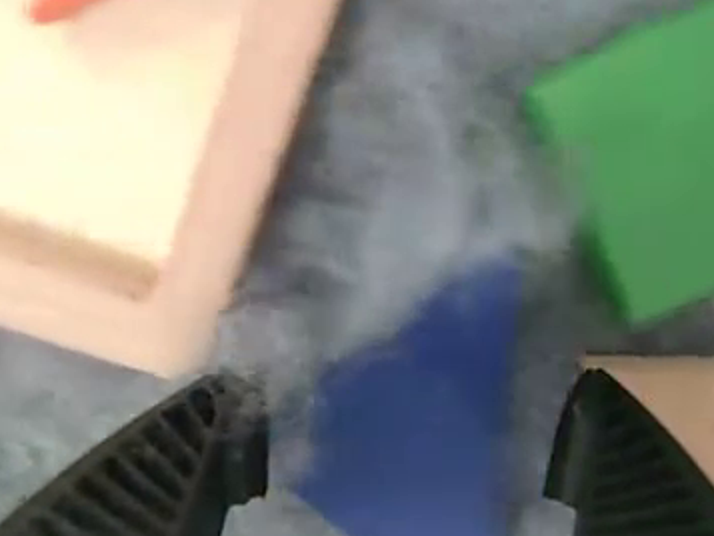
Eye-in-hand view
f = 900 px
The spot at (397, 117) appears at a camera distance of 0.12 metres.
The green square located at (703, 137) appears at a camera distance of 0.11 metres.
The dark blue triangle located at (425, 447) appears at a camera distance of 0.13 metres.
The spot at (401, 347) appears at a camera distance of 0.13 metres.
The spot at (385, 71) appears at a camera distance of 0.12 metres.
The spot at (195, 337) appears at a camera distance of 0.12 metres.
